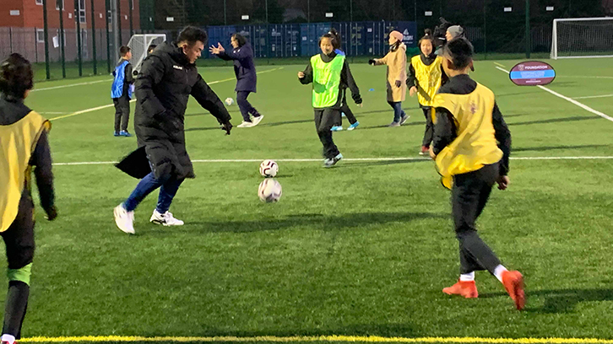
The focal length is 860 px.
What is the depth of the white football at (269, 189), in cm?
942.2
